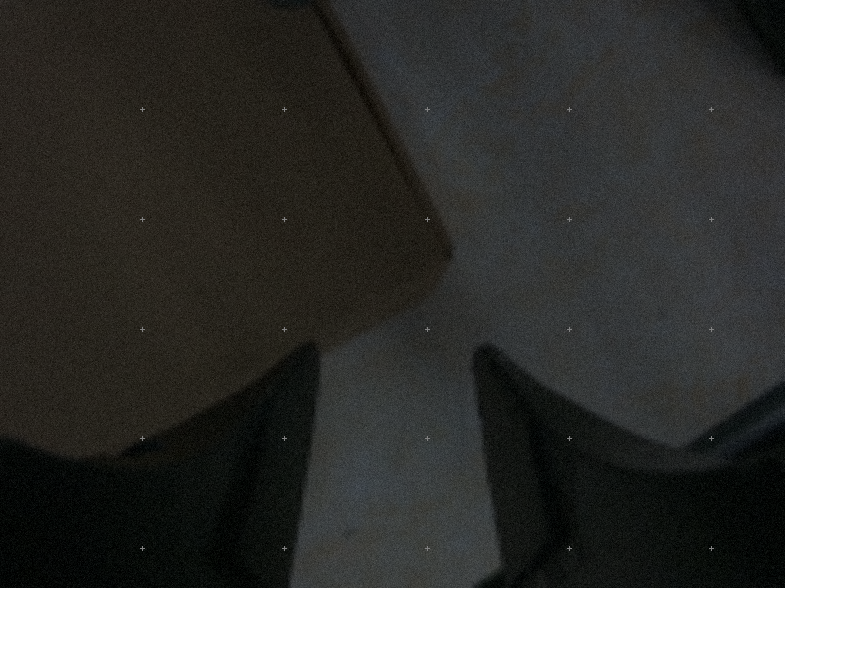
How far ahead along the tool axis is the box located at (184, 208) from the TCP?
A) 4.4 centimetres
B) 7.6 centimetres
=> B) 7.6 centimetres
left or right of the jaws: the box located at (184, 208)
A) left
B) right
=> A) left
